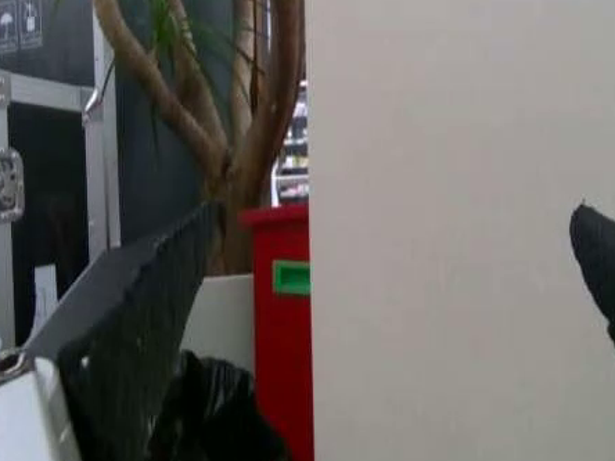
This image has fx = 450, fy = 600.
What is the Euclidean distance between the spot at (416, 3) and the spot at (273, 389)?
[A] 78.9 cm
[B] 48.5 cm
B
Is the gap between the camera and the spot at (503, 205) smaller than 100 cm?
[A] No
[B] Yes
B
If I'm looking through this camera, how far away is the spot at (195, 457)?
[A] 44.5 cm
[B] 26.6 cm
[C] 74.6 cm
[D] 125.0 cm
C
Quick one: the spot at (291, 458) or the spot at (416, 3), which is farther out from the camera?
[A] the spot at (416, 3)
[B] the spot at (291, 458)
B
